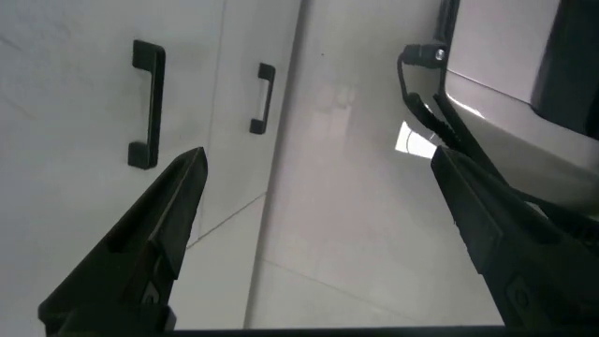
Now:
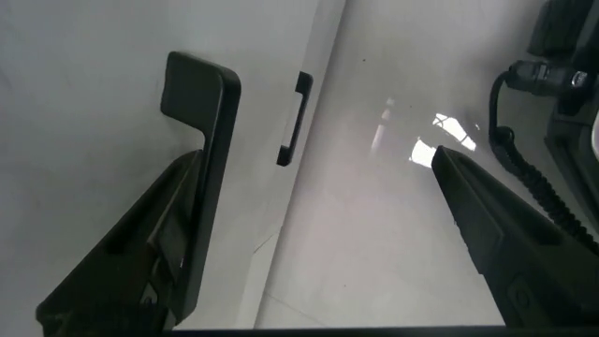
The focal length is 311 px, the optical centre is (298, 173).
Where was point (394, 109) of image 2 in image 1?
[349, 92]
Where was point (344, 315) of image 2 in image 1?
[328, 268]
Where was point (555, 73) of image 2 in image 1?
[427, 51]
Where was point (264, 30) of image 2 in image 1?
[235, 38]
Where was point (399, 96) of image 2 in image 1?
[351, 81]
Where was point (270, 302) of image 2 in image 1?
[267, 266]
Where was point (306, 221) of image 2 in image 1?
[289, 192]
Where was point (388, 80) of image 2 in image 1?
[342, 69]
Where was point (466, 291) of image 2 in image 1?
[421, 233]
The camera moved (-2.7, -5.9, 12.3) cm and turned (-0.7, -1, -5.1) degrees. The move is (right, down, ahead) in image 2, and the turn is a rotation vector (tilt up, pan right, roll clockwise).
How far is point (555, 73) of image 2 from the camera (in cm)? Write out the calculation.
In image 1: (427, 51)
Lens distortion: small
Without the rotation = (427, 51) rotated by (0.7, 1, 5.1) degrees = (445, 58)
Disparity in x = 445 - 555 = -110 px
Pixels from centre = 445 - 298 = 147 px
Depth = (focal length * move right - pixels from centre * move ahead) / disparity = (311 * (-2.7) - 147 * 12.3) / (-110) = (-839.7 - 1808.1) / (-110) = -2647.8 / (-110) = 24.1 cm
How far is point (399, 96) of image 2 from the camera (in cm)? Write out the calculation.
In image 1: (351, 81)
Lens distortion: small
Without the rotation = (351, 81) rotated by (0.7, 1, 5.1) degrees = (365, 82)
Disparity in x = 365 - 399 = -34 px
Pixels from centre = 365 - 298 = 67 px
Depth = (focal length * move right - pixels from centre * move ahead) / disparity = (311 * (-2.7) - 67 * 12.3) / (-34) = (-839.7 - 824.1) / (-34) = -1663.8 / (-34) = 48.9 cm
